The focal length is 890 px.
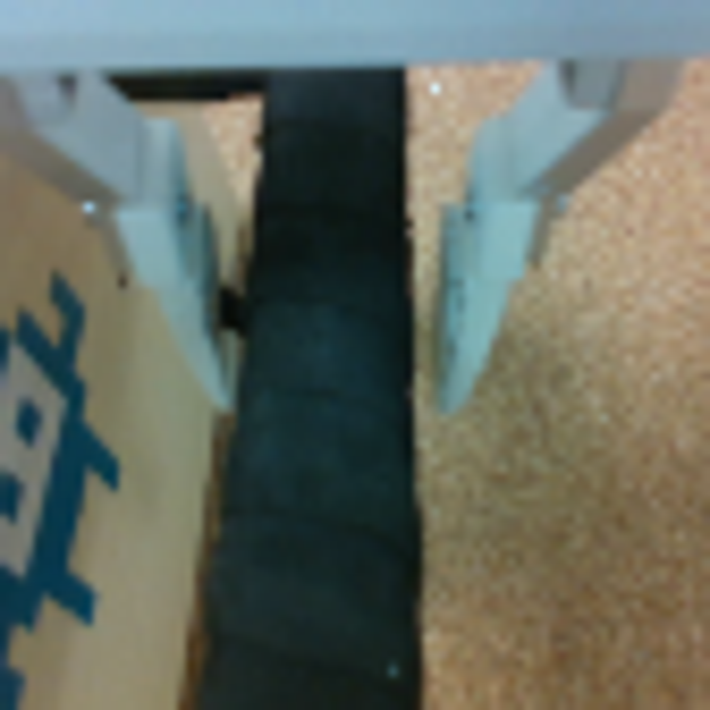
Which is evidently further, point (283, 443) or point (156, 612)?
point (156, 612)

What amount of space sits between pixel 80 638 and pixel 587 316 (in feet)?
0.660

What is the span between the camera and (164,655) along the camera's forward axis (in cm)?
22.6

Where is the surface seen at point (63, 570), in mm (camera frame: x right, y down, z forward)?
(-57, 41, 171)

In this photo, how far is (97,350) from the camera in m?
0.192

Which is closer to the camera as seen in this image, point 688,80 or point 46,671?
point 46,671

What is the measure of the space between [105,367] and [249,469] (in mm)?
91

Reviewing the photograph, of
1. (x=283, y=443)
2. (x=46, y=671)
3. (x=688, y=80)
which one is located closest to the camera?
(x=283, y=443)

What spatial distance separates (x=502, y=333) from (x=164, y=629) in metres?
0.151

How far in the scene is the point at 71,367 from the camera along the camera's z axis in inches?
7.06

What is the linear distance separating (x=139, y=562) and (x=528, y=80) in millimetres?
265

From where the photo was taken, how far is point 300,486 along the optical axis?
4.46 inches

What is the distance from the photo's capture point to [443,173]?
1.175ft

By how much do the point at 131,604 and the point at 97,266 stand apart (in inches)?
3.05

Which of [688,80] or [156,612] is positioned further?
[688,80]

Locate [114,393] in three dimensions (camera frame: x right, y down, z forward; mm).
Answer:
(-56, 8, 201)

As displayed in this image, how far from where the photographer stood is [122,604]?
200 millimetres

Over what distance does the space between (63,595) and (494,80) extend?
290 mm

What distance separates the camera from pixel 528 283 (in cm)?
32.2

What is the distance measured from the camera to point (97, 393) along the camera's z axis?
19.2 cm

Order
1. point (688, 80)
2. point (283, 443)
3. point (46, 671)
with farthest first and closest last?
point (688, 80) > point (46, 671) > point (283, 443)

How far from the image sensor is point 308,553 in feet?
0.355

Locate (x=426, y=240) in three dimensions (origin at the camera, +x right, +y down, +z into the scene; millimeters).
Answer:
(25, -45, 343)
